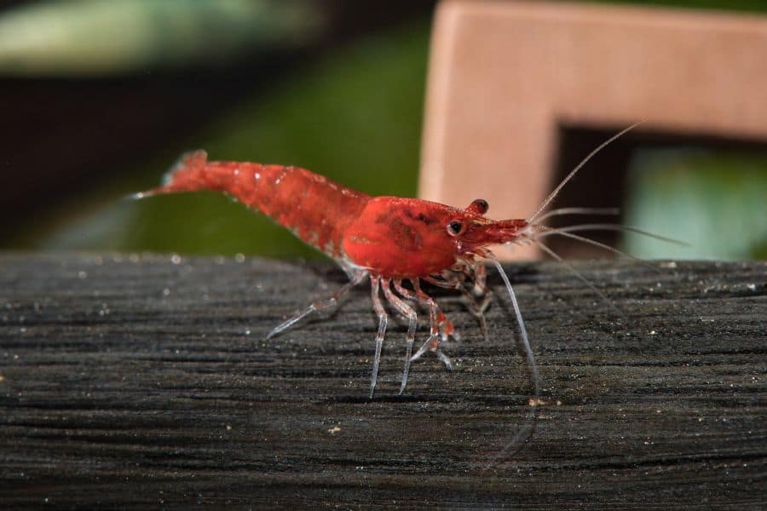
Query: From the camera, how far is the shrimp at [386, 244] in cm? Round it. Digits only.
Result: 7
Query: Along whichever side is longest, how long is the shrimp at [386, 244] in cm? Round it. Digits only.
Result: 3
